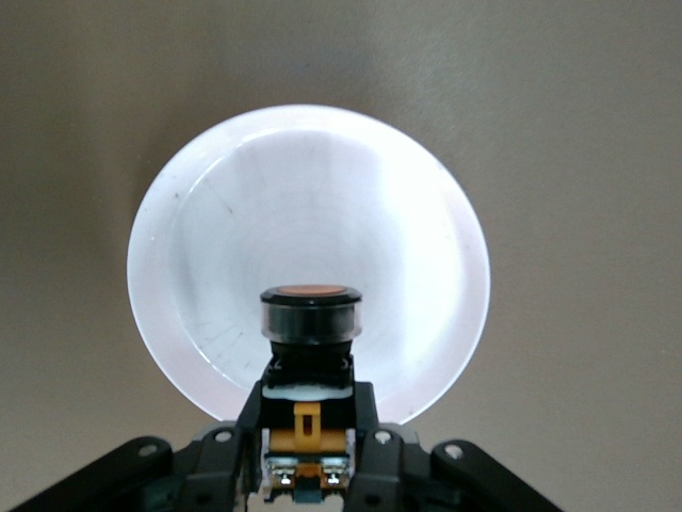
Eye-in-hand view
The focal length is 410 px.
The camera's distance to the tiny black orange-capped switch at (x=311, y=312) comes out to 12.8 centimeters.
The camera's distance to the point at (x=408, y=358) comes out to 23.0 centimeters.
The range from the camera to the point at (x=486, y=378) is 24.1 centimeters.
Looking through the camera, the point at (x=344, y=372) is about 12.9 centimeters away.
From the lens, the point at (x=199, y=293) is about 22.4 centimeters away.
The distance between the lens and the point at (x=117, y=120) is 20.5 centimeters.
